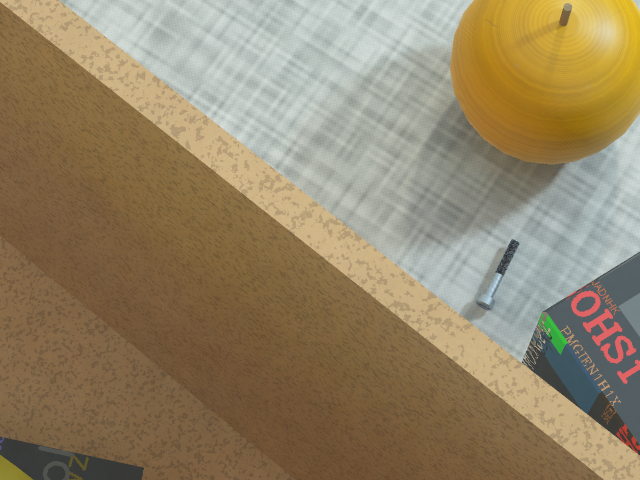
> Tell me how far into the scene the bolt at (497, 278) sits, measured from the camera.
Roughly 58.5 centimeters from the viewpoint.
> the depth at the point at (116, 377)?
Its depth is about 57.5 centimeters.
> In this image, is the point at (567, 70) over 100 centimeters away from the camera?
no
